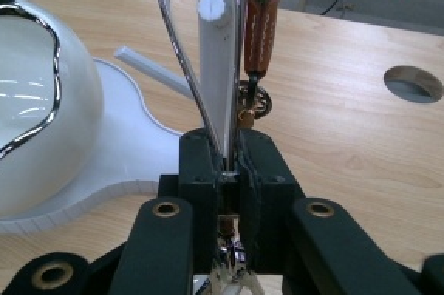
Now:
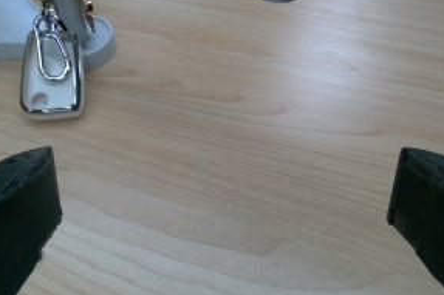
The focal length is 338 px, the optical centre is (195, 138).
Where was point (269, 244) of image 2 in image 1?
out of view
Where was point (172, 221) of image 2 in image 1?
out of view
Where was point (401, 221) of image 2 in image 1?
on the gripper
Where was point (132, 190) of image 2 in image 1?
out of view
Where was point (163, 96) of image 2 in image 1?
hidden
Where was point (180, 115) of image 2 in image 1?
hidden
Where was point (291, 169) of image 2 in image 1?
out of view
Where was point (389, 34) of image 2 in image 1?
out of view
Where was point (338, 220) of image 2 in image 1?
out of view
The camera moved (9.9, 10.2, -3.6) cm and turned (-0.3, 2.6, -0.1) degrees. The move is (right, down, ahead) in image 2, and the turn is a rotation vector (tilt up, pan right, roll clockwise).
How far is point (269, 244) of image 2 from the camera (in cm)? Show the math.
Match in image 1: out of view, so can't triangulate
Estimated depth ≈ 17.9 cm
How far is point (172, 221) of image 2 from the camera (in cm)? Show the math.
Match in image 1: out of view, so can't triangulate
Estimated depth ≈ 18.7 cm
